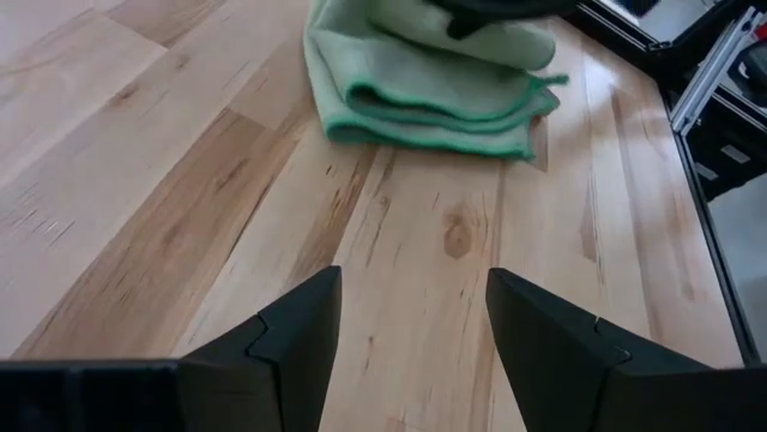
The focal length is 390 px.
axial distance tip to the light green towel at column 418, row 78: 7.4 inches.
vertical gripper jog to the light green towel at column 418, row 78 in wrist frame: 2.2 inches up.
